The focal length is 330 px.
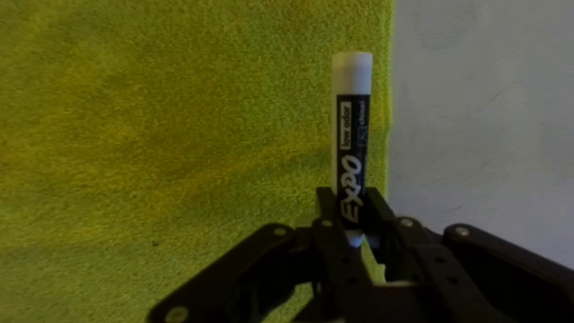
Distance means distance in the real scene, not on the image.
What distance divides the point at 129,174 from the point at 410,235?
17.1 cm

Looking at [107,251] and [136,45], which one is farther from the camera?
[107,251]

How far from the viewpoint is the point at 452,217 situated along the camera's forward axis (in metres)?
0.23

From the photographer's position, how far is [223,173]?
209 mm

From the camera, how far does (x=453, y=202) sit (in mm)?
223

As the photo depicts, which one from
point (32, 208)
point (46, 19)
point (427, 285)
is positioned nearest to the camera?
point (427, 285)

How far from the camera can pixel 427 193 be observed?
22.1cm

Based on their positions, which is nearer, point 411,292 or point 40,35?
point 411,292

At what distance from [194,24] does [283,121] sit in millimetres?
75

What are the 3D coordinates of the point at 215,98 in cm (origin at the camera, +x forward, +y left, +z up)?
(19.9, 4.4, 3.9)

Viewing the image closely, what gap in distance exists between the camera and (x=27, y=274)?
22.4 cm

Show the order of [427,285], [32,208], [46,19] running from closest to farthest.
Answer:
[427,285] → [46,19] → [32,208]

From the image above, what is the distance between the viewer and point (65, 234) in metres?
0.22

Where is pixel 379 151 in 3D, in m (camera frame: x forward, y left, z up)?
(0.211, -0.058, 0.007)

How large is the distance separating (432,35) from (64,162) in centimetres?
23.8

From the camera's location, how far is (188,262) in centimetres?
22.5

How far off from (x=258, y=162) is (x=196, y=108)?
50 mm

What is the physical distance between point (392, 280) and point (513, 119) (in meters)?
0.15

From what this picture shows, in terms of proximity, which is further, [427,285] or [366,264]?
[366,264]

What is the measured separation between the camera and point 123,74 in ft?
0.63

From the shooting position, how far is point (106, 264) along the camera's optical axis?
223mm

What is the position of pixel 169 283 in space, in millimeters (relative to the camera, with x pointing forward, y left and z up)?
(228, 83, -84)

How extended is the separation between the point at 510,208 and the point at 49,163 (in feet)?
0.99
